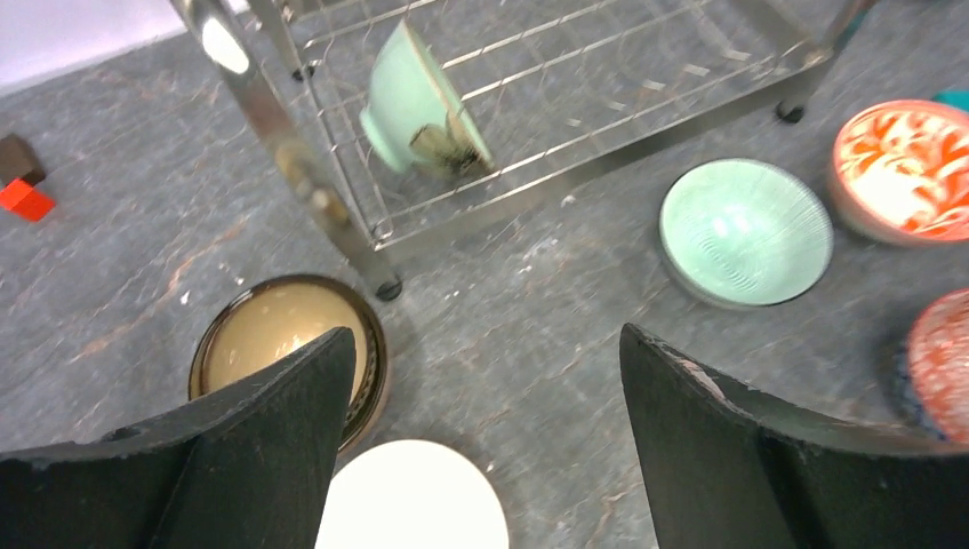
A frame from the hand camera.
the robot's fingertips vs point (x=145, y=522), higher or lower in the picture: Higher.
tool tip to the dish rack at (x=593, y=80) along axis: 0.36m.
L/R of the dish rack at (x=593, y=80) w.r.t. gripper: Right.
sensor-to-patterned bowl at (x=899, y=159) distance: 0.38m.
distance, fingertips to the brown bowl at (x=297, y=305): 0.22m.
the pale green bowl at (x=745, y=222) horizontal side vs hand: Right.
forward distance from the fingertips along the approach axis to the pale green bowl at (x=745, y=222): 0.18m.
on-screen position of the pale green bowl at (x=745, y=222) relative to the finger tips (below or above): Above.
